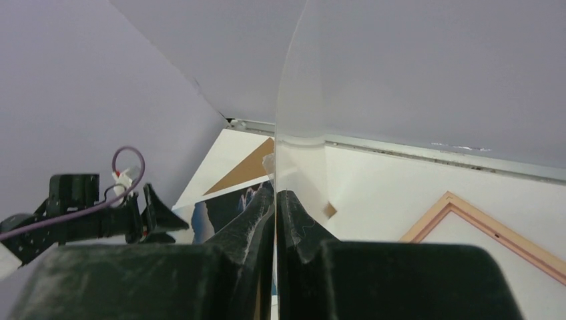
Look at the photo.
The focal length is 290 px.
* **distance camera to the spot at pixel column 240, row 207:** 713 mm.
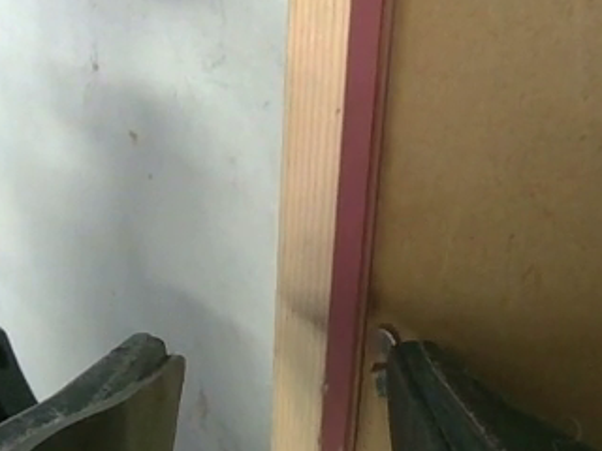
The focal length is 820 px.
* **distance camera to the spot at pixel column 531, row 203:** 124 mm.
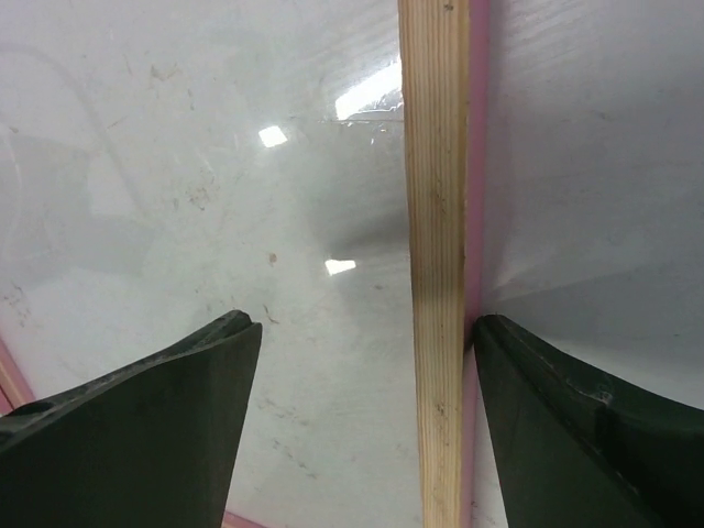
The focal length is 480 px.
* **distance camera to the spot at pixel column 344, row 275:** 171 mm.
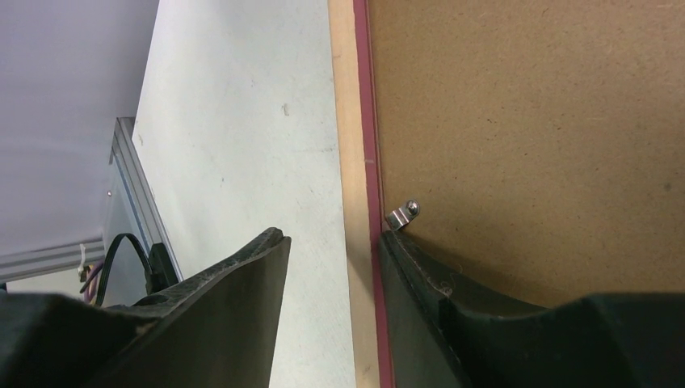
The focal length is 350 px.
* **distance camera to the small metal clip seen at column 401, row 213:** 144 mm.
